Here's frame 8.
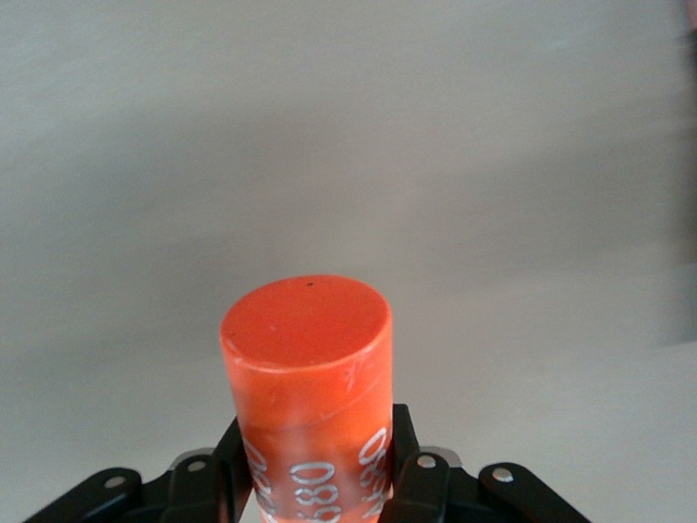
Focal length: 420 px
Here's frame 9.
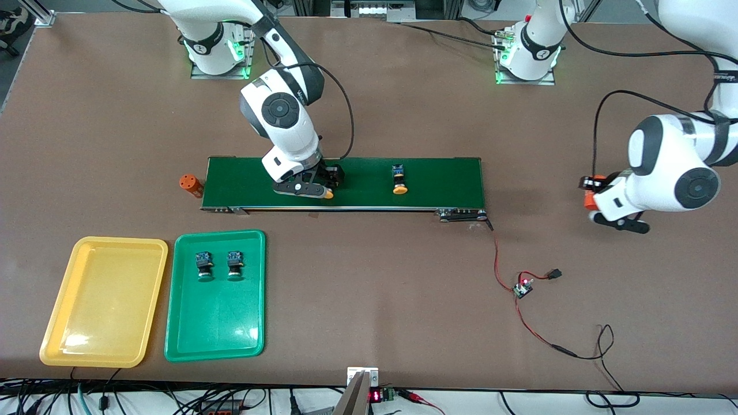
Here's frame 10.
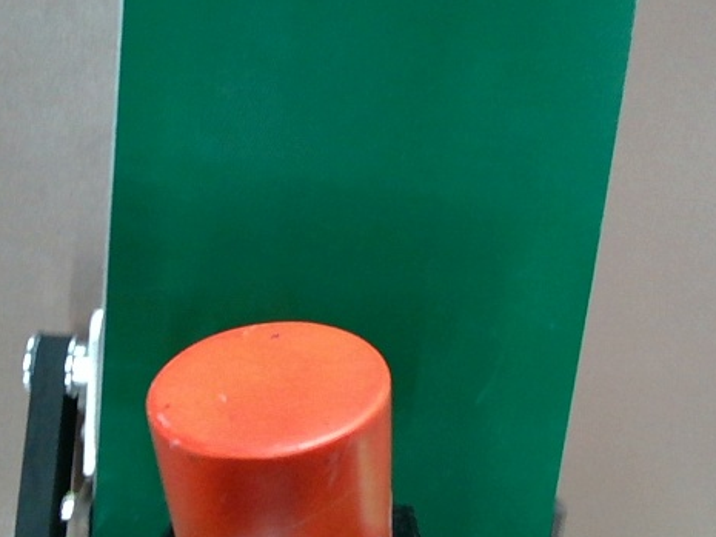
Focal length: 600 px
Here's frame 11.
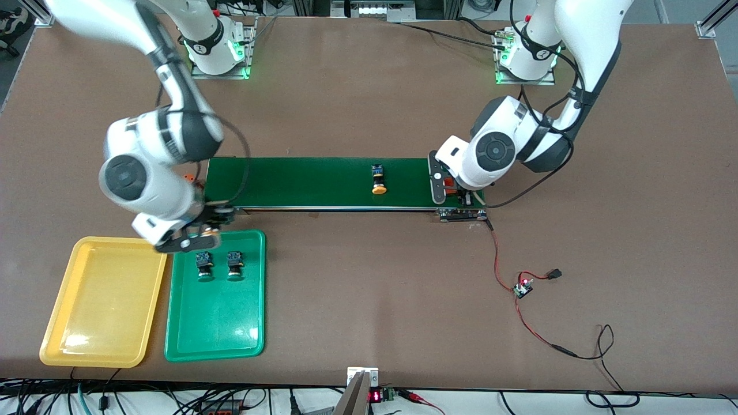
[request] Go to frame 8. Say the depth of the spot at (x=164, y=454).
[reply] About 14.1 in
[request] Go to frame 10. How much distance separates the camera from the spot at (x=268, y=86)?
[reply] About 6.5 in
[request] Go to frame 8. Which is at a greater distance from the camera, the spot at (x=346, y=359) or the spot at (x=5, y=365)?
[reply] The spot at (x=5, y=365)
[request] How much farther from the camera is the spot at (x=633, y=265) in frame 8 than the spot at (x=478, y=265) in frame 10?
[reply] 3.8 in
